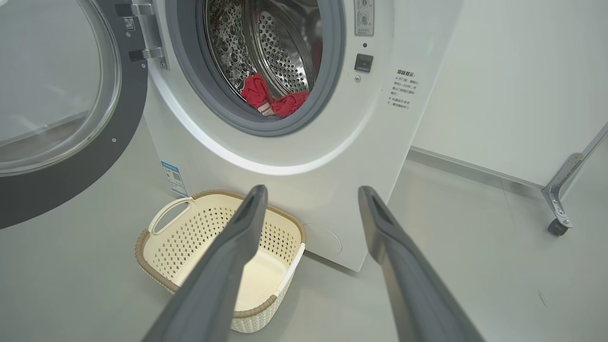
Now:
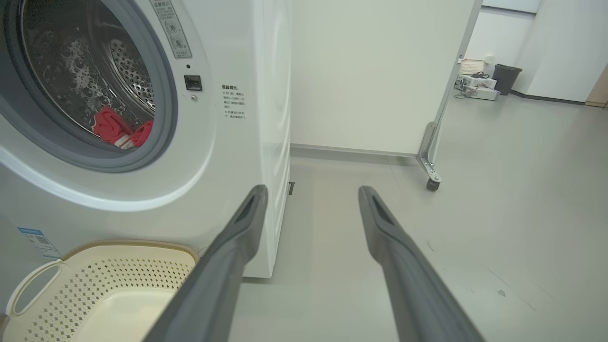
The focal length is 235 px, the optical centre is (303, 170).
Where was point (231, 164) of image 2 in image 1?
[371, 152]
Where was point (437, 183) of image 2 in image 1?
[564, 228]
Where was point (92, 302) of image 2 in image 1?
[203, 239]
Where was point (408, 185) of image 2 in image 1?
[524, 220]
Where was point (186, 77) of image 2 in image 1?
[358, 56]
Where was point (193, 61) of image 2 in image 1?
[372, 40]
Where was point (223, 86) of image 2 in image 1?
[399, 71]
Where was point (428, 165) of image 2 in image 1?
[557, 203]
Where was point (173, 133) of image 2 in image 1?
[322, 109]
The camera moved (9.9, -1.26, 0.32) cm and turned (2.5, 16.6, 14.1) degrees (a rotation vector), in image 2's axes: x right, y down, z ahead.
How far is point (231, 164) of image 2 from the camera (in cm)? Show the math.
Match in image 1: (371, 152)
Lens distortion: small
With the camera's turn undone = (371, 152) rotated by (-2.5, -16.6, -14.1) degrees = (297, 156)
Disparity in x = 297 − 231 = 66 px
Pixels from centre = 297 − 303 = -6 px
Depth = (focal length × move right − pixels from centre × move ahead) / disparity = (235 × 9.9 − (-6) × 0.32) / 66 = (2326.5 − (-1.92)) / 66 = 2328.42 / 66 = 35.3 cm
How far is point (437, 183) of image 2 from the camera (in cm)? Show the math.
Match in image 1: (564, 228)
Lens distortion: too large to triangulate
Depth ≈ 86.1 cm
